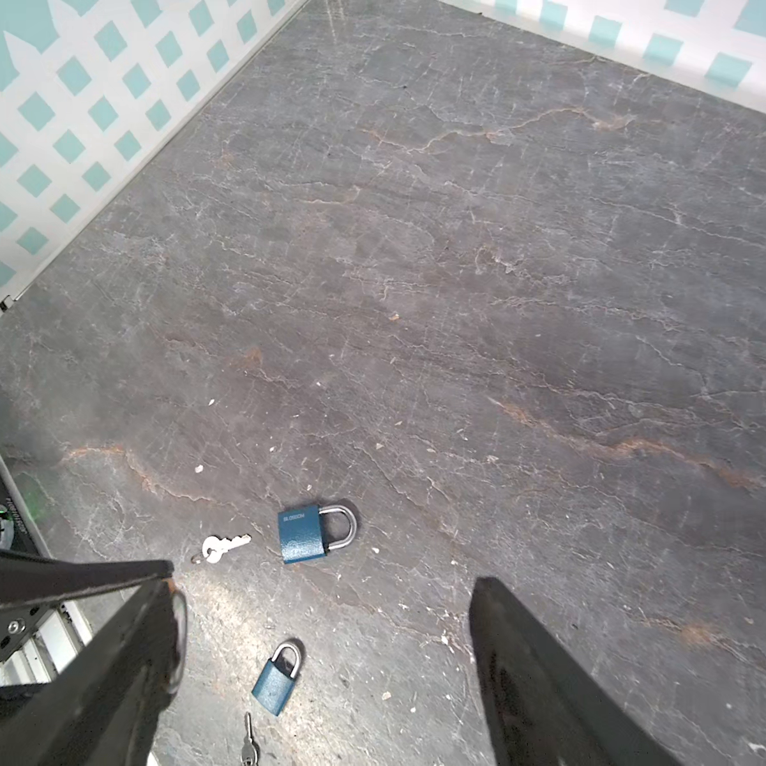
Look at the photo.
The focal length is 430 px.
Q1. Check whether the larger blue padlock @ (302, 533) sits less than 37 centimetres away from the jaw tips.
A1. yes

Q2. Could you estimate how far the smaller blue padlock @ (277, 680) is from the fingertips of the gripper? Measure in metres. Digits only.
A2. 0.274

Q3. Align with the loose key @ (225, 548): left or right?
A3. left

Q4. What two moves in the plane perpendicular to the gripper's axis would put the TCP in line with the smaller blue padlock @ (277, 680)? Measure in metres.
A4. left by 0.030; down by 0.244

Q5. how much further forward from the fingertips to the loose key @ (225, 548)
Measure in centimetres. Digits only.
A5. 19.9

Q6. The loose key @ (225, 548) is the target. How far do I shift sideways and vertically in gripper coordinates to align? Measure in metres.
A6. left by 0.079; down by 0.203

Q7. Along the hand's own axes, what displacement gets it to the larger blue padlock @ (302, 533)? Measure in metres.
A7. left by 0.012; down by 0.175; forward by 0.185

